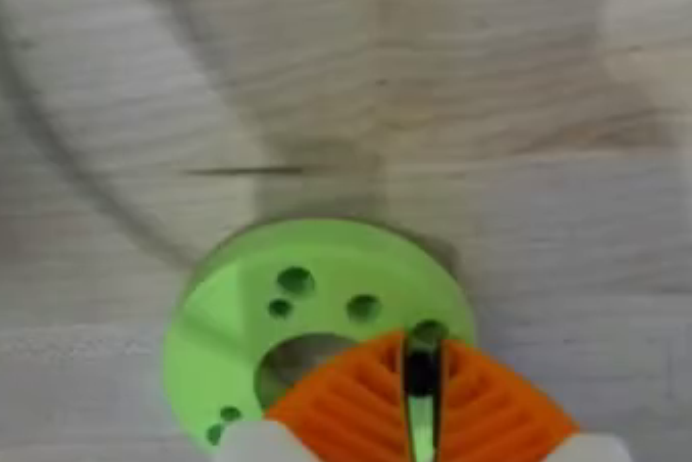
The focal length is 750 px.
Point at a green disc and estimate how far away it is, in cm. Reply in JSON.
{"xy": [311, 279], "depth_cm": 19.4}
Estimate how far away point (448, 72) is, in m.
0.179
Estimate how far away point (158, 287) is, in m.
0.210
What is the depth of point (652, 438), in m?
0.251
